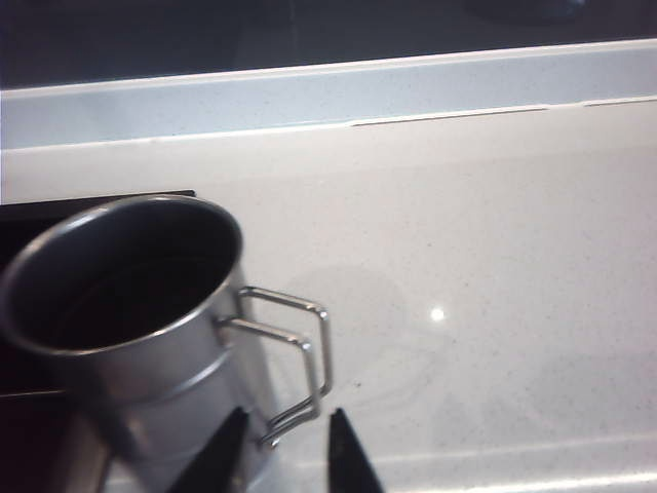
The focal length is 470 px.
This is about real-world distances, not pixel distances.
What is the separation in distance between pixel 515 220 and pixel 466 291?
0.276ft

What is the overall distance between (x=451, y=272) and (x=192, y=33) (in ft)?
1.049

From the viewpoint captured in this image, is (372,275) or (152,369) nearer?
(152,369)

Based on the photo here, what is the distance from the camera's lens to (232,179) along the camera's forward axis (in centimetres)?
40.0

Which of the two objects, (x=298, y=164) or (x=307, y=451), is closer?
(x=307, y=451)

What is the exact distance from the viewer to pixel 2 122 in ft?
1.460

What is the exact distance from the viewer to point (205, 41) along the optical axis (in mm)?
430

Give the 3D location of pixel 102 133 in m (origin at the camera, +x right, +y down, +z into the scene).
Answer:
(-0.226, -0.109, 0.457)

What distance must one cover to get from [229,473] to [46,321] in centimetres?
11.0

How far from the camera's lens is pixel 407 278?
290 millimetres

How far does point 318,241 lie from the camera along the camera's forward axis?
1.066 ft

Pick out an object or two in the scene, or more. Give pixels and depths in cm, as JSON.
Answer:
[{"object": "mug", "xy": [145, 309], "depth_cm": 19.5}]

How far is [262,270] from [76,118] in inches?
11.02

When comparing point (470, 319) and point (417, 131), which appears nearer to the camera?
point (470, 319)

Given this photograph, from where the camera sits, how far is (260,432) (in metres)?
0.189

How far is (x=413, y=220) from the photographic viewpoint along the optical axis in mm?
337

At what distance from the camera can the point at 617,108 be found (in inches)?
18.21

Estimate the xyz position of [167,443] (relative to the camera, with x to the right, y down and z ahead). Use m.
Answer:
(-0.056, 0.066, 0.157)
